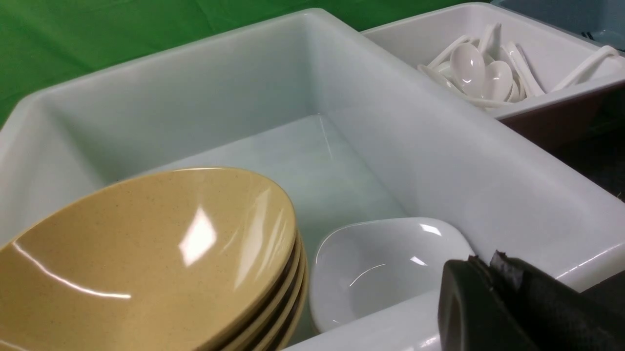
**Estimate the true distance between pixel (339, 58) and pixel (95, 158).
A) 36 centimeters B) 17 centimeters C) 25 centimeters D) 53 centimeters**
A) 36 centimeters

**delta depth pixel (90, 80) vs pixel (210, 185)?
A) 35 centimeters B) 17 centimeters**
B) 17 centimeters

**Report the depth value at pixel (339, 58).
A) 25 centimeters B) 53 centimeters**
B) 53 centimeters

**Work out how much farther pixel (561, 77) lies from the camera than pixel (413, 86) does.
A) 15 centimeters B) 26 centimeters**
A) 15 centimeters

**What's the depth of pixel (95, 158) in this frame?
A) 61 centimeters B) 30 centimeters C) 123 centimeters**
A) 61 centimeters

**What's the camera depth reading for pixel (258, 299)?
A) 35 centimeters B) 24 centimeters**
B) 24 centimeters

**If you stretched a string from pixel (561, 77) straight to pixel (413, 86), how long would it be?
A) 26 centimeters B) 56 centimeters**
A) 26 centimeters

